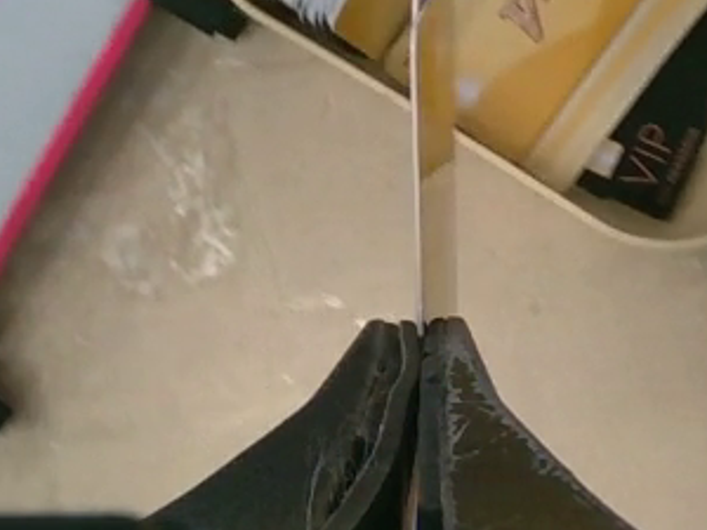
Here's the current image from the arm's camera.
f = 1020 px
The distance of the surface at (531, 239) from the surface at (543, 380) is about forty-four millimetres.
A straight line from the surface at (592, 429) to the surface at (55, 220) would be one hundred ninety-one millimetres long.
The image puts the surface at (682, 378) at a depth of three hundred seven millimetres.
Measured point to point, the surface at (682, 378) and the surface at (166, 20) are two hundred five millimetres apart.
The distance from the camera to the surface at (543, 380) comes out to three hundred seventeen millimetres.
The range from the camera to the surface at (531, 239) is three hundred seventeen millimetres.
